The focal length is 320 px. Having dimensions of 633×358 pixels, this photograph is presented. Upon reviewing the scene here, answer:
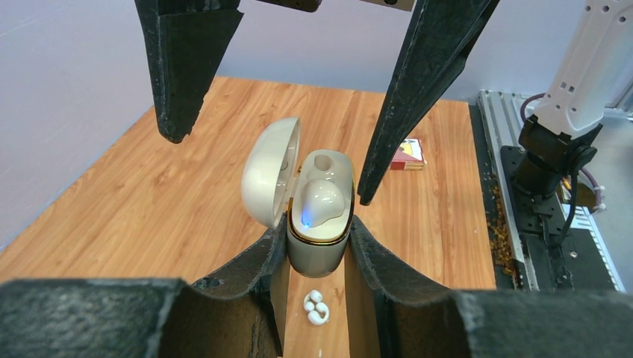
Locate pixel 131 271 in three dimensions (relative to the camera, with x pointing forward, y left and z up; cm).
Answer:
(45.1, 26.9, -12.6)

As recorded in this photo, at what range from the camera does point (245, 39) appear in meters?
0.804

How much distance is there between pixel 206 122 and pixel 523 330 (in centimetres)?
72.8

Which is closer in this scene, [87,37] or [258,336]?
[258,336]

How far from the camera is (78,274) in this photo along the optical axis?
0.448m

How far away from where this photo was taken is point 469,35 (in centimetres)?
9.1

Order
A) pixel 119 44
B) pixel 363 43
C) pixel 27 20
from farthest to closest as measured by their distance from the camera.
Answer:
pixel 363 43
pixel 119 44
pixel 27 20

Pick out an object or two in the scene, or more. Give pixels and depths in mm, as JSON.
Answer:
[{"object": "white charging case", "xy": [319, 250], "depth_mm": 106}]

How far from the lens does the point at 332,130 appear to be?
0.665 metres

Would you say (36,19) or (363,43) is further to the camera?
(363,43)

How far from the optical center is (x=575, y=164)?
448 millimetres

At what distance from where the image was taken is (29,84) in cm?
48.4

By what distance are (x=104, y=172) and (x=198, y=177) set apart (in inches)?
7.16

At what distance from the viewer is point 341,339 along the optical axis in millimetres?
389

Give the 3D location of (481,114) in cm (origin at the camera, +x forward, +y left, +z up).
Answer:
(72.9, -36.2, 15.4)

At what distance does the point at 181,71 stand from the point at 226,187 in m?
0.457

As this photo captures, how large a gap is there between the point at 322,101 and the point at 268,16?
0.240 metres

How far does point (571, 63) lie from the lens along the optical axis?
37.4 cm
